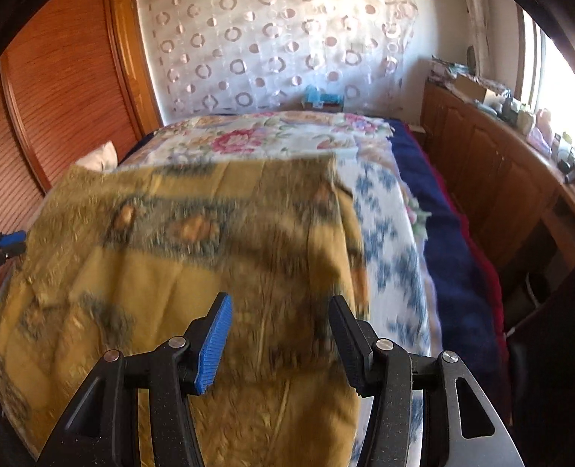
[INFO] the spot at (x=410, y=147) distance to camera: 89.5cm
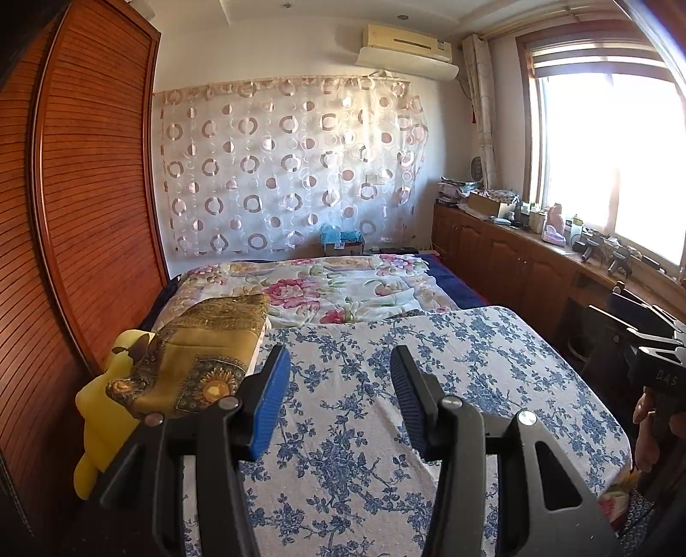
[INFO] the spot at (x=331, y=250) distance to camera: 200.0cm
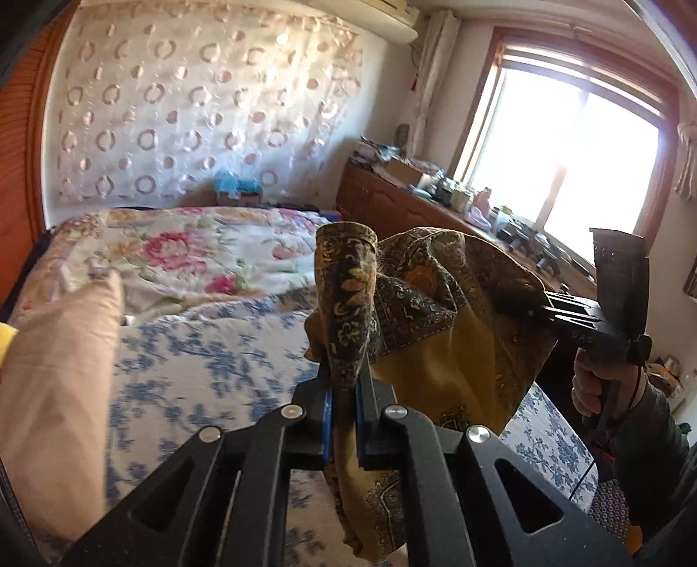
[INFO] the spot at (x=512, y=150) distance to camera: 139.8cm
